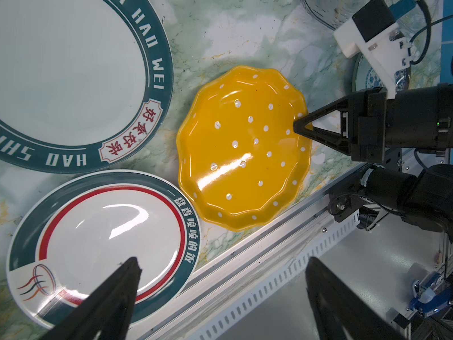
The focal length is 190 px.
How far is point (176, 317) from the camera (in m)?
0.270
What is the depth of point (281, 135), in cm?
27.6
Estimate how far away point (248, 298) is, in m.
0.317
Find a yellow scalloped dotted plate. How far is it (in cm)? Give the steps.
Pixel: (244, 147)
Opposite edges: (240, 65), (248, 227)
Span in pixels = √((248 − 240)² + (227 − 65)²) = 162 px
Actual span ≈ 20.1 cm
Distance from the camera = focal length × actual span ÷ span in pixels = 190 × 20.1 ÷ 162 = 23.6 cm
